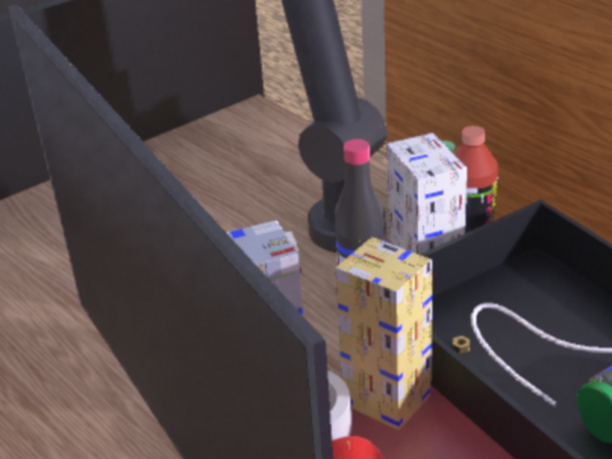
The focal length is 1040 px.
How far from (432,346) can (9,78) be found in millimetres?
750

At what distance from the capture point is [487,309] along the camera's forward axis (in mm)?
1320

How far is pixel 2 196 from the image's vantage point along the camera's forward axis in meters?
1.608

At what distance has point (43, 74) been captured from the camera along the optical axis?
3.140 ft

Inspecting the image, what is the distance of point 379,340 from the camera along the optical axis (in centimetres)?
110.0

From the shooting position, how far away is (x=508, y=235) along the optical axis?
1.380 metres

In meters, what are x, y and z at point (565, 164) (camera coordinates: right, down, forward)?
(0.454, -0.115, 1.782)

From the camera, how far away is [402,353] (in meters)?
1.101

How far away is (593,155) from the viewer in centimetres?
172.3

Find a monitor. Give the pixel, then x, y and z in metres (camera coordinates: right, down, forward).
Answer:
(193, 373), at (-0.089, 0.114, 0.838)

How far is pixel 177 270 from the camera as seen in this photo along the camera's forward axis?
77.5 centimetres

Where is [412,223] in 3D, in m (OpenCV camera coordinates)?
(0.140, -0.008, 1.357)

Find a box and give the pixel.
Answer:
(385, 330)
